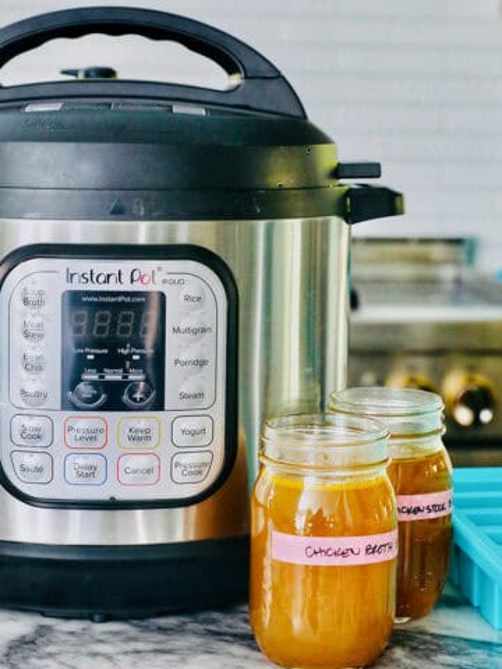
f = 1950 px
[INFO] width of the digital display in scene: 56 mm.
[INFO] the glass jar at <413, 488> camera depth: 1121 mm.
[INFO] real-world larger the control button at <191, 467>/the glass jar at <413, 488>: The glass jar.
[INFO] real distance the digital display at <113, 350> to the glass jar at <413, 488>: 189 mm.
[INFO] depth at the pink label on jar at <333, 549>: 1041 mm.
